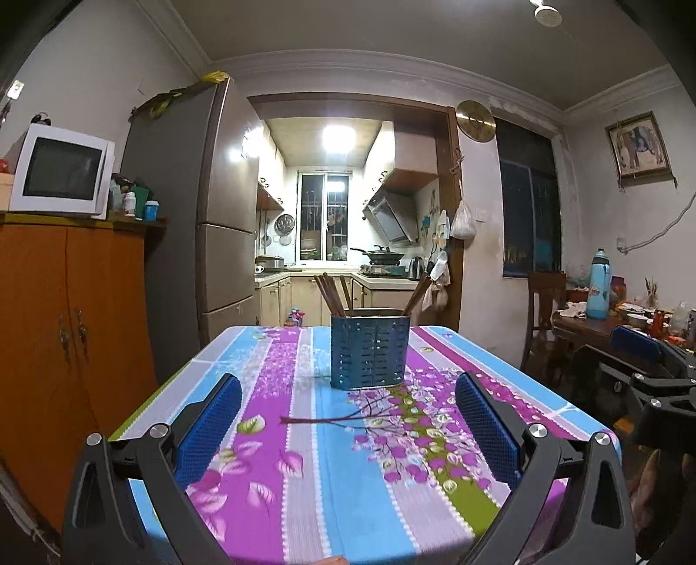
Which is nearest the camera out of the surface at (457, 473) and the surface at (250, 355)?
=> surface at (457, 473)
When you look at this picture and think about how far things are from the camera, which would you say is nearer, the surface at (498, 111) or the surface at (255, 177)?
=> surface at (255, 177)
From where this photo was taken, how far away is the surface at (308, 253) in mm? Number only.
=> 3851
What's the 3D distance the surface at (457, 473) to the surface at (250, 355) in mm? Number only.
=> 526
What's the depth to the surface at (442, 410) in mm? Number only.
=> 397
